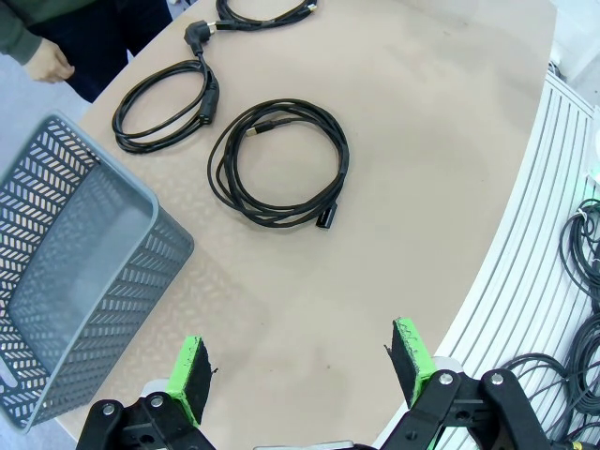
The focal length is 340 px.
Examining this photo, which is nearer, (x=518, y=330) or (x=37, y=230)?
(x=37, y=230)

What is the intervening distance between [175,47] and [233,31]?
0.315 feet

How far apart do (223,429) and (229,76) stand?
0.458m

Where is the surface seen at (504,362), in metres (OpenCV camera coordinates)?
(0.351, 0.228, 0.477)

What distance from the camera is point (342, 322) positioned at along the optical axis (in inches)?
14.23

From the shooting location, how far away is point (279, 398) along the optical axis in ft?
1.125

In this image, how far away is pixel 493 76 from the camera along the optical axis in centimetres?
43.6

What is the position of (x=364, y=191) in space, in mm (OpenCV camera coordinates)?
(76, -45, 395)

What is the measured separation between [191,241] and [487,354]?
19.40 inches

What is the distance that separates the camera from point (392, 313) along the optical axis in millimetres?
362

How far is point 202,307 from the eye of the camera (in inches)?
14.52

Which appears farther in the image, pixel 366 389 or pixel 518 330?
pixel 518 330

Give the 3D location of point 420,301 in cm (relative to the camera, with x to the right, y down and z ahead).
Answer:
(13.7, 8.2, 36.4)

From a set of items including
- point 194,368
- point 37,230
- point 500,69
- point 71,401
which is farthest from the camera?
point 500,69

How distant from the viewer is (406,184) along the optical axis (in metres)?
0.397

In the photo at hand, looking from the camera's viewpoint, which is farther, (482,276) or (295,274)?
(482,276)

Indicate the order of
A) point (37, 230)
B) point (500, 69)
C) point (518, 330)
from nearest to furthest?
point (37, 230) < point (500, 69) < point (518, 330)

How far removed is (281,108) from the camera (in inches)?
16.13

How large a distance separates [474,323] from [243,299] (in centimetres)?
38.4

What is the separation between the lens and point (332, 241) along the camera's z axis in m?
0.382

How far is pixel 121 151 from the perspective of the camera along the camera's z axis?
421 mm

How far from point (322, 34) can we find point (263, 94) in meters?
0.143

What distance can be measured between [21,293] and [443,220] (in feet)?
1.944
